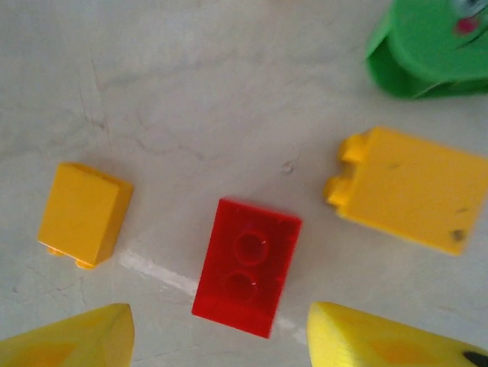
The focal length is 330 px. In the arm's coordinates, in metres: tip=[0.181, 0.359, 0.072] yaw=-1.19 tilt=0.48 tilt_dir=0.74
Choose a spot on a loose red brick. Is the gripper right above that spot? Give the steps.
Loose red brick: pixel (247, 265)
Where the gripper would land: (235, 283)
Offset right in the picture ≈ 0.005 m
Offset up in the picture ≈ 0.008 m
Picture right, in the arm's axes = (cos(yaw), sin(yaw)) = (cos(-1.19), sin(-1.19)) = (0.372, -0.928)
Picture up, in the arm's axes = (-sin(yaw), cos(yaw)) = (0.928, 0.372)
Move = offset right · picture right + offset up · picture up = 0.005 · (0.372, -0.928) + 0.008 · (0.928, 0.372) = (0.009, -0.002) m
New position = tip + move = (0.181, 0.359) + (0.009, -0.002) = (0.190, 0.357) m
Distance to move = √(0.009² + (-0.002)²) = 0.009 m
Lined up (within 0.02 m)? 0.009 < 0.02, so yes
